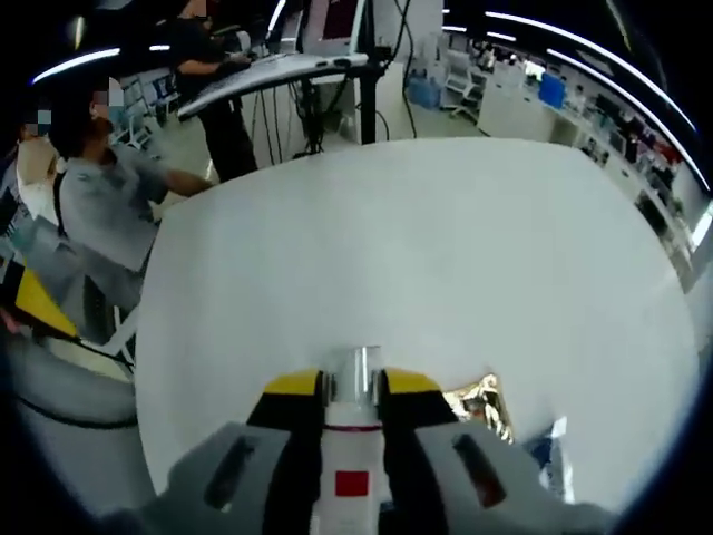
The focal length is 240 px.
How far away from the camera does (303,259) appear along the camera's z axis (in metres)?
0.192

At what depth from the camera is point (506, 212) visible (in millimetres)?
223

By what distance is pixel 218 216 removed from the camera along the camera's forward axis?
233 millimetres

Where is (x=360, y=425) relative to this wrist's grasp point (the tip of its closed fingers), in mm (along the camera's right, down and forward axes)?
(-8, 40, -12)

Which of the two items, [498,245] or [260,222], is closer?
[498,245]

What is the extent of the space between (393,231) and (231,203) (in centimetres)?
19.2

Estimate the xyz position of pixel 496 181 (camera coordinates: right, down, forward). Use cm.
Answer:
(19.3, -11.6, 26.1)

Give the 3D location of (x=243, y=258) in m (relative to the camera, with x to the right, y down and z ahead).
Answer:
(-0.101, -0.007, 0.195)

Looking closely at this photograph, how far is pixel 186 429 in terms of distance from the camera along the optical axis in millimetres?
104

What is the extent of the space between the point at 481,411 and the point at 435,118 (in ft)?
9.979

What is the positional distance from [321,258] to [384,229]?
63 mm

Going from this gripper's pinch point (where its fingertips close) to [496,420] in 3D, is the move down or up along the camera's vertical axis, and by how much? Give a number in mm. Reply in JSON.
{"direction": "down", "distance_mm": 47}

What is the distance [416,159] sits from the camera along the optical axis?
0.286 m

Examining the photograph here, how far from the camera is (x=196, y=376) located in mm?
131

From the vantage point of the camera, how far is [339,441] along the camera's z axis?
11.0cm

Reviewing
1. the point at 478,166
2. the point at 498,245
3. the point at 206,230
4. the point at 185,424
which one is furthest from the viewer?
the point at 478,166

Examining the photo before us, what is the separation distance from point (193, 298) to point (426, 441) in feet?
0.672

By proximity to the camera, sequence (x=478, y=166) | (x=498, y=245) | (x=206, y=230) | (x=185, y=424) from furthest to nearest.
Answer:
1. (x=478, y=166)
2. (x=206, y=230)
3. (x=498, y=245)
4. (x=185, y=424)

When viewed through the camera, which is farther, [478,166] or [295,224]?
[478,166]

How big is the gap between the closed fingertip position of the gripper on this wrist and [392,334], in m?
0.029

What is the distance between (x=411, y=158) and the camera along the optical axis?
287 millimetres

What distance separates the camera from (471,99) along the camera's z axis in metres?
2.106

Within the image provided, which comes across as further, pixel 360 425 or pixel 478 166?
pixel 478 166

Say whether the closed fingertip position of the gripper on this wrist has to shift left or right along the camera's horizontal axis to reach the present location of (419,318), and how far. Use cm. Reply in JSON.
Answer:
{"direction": "right", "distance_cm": 3.4}

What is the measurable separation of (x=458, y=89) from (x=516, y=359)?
327.4cm

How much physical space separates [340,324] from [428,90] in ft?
11.180

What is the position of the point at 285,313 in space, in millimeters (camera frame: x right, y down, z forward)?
(-50, 35, 163)
